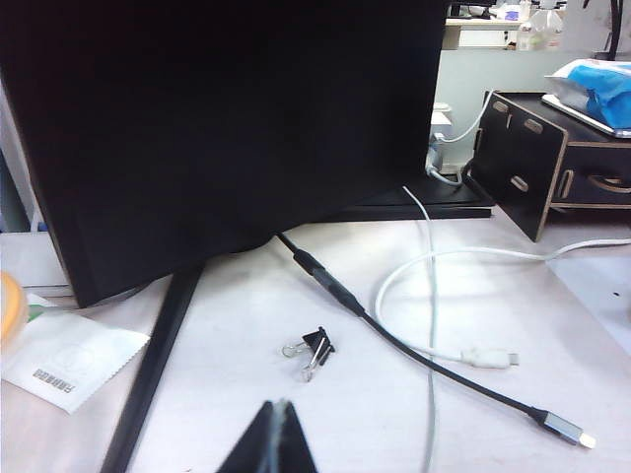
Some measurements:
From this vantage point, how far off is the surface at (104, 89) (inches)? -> Around 10 inches
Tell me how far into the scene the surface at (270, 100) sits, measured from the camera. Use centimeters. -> Around 33 centimeters
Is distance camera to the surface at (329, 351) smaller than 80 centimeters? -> Yes
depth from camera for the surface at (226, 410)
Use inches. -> Around 11 inches
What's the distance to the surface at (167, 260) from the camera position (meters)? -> Around 0.33 meters
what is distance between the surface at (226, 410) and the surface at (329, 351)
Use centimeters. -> Around 8 centimeters
